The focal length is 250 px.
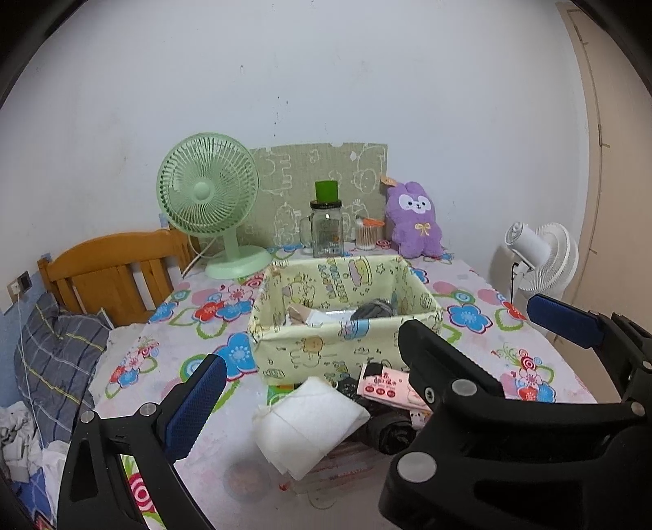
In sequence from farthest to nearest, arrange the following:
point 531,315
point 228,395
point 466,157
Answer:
point 466,157 > point 228,395 > point 531,315

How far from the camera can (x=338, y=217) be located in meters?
0.545

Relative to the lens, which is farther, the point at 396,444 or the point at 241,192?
the point at 241,192

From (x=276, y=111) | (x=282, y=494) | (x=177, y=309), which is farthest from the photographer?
(x=276, y=111)

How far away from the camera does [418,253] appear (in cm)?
58.4

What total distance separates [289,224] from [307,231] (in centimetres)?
5.4

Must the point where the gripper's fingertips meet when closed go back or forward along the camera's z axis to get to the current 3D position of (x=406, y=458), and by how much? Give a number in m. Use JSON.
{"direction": "back", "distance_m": 0.092}

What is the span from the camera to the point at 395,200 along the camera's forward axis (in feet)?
1.988

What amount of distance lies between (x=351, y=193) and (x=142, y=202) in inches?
25.07

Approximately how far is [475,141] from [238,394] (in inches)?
34.38

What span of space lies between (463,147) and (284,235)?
61.3cm

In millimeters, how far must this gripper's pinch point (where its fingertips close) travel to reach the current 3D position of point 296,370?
131

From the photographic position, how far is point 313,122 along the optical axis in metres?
0.555

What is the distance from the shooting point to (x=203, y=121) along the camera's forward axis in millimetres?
509

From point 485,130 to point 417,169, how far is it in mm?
303

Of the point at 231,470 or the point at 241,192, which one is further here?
the point at 241,192

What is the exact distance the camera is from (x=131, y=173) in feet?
1.739

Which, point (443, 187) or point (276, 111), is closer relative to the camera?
point (276, 111)

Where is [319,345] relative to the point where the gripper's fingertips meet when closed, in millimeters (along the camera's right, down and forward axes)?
(-8, 23, 102)

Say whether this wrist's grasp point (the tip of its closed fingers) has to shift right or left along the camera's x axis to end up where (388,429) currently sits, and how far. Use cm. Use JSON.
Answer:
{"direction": "right", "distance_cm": 4.8}

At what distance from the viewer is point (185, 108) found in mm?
477

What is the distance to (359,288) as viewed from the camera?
0.372 metres

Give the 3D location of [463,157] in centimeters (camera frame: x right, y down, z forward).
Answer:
(41.6, -39.4, 61.8)

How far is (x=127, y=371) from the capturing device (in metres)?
0.277

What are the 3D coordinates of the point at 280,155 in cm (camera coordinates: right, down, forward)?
(-12.8, -34.2, 58.9)

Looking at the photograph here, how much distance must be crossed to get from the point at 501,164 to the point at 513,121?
0.612 ft

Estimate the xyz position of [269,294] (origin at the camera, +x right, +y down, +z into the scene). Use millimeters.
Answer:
(-73, 12, 306)
